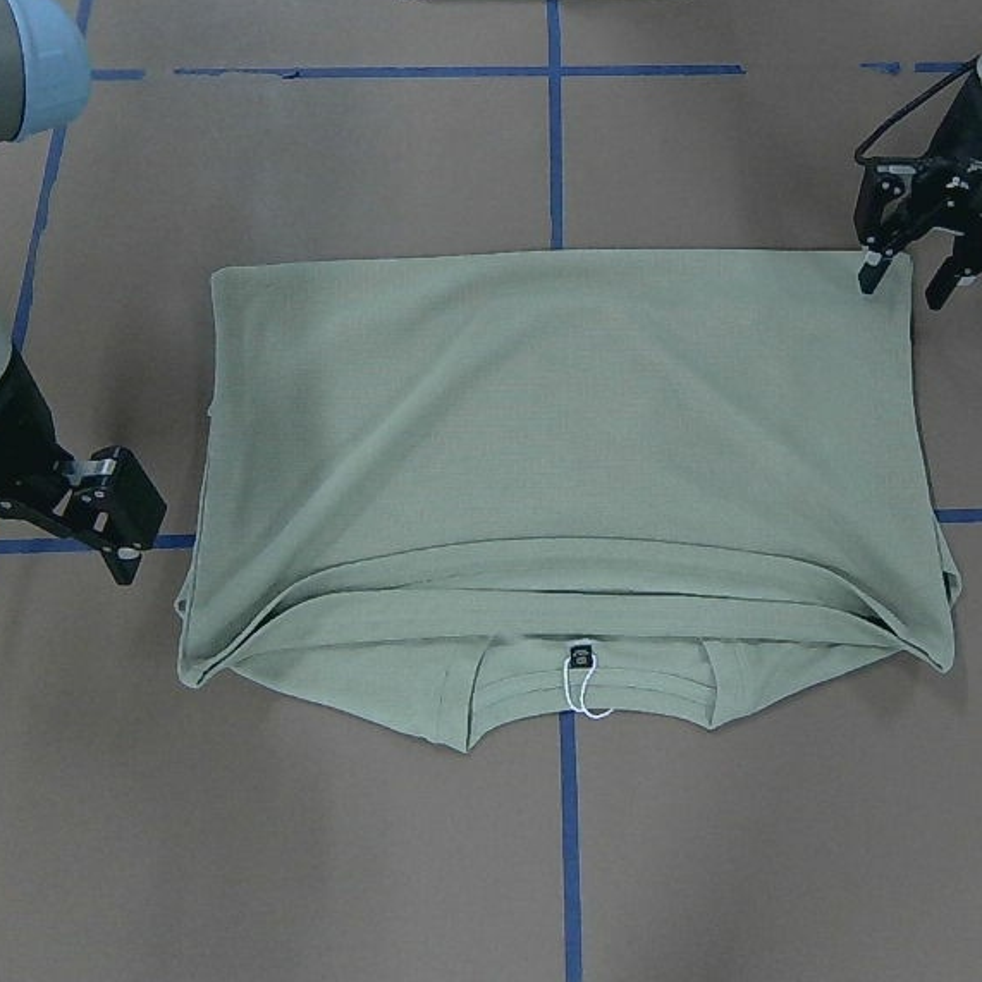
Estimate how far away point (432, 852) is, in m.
0.741
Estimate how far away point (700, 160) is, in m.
0.967
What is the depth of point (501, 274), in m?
0.905
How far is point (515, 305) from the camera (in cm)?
88.9
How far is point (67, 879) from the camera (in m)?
0.726
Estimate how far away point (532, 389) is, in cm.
86.5
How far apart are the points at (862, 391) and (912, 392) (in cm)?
3.8
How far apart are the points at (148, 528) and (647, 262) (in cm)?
42.1
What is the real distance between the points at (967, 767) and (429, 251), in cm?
53.5
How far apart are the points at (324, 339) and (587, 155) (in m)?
0.262
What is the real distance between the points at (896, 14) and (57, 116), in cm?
69.5
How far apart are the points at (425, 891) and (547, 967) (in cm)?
8.7
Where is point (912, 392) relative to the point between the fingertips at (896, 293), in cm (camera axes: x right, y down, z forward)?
0.5, 7.5, -2.8
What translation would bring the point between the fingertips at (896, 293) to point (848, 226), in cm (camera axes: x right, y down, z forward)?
-2.7, -5.7, 5.3
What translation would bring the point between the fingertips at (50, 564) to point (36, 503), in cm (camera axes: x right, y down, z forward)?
2.8, -4.3, -7.0
